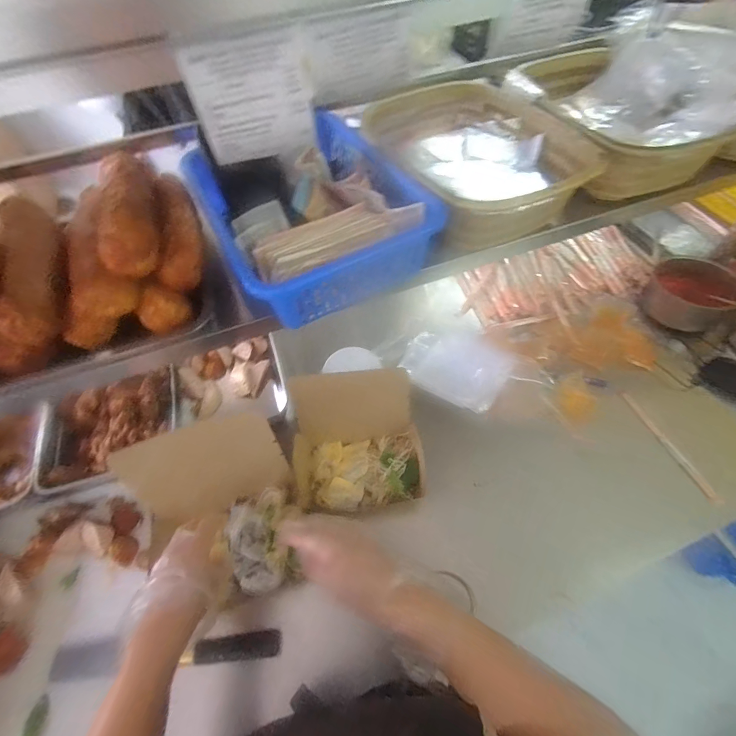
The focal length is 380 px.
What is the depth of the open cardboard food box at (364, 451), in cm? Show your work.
Edges: (355, 371), (355, 515)
Physical span ≈ 23.0 cm
Span in pixels = 515 - 371 = 144 px
Depth = focal length × physical span / span in pixels = 380 × 23.0 / 144 = 60.7 cm
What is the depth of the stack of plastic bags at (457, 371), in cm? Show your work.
Edges: (411, 341), (503, 389)
Physical span ≈ 19.7 cm
Span in pixels = √((503 - 411)² + (389 - 341)²) = 104 px
Depth = focal length × physical span / span in pixels = 380 × 19.7 / 104 = 72.0 cm
